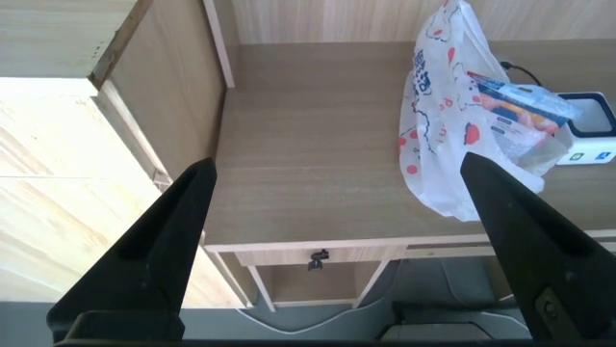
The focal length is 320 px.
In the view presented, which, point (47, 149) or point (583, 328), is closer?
point (583, 328)

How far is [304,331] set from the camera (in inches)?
41.74

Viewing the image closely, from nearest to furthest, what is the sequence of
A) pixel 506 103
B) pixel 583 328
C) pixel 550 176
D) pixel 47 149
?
pixel 583 328 → pixel 47 149 → pixel 506 103 → pixel 550 176

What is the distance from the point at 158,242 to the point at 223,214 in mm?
407

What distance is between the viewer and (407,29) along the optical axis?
0.696 m

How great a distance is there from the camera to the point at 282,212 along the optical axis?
487 mm

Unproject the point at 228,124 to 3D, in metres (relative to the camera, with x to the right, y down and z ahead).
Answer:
(-0.139, -0.104, 0.581)

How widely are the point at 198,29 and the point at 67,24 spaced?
22.0 cm

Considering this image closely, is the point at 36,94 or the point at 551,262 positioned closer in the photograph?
the point at 551,262

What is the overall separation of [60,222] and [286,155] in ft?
1.213

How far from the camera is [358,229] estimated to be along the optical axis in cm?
47.1

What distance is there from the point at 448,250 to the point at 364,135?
254 millimetres

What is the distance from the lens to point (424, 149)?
48.6cm

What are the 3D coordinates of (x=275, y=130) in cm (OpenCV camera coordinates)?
(-5.2, -9.3, 57.5)

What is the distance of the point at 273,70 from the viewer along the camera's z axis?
0.663 meters

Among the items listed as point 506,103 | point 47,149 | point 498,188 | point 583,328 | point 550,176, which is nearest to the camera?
point 583,328

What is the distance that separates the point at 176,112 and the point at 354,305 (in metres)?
0.874

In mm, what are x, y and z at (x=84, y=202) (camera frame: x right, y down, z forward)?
(-305, 28, 442)

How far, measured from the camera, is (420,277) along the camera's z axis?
1.148 m

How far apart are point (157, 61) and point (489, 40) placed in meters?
0.722

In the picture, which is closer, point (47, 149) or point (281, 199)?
point (47, 149)

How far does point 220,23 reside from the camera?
53.6cm

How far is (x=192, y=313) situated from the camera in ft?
3.530
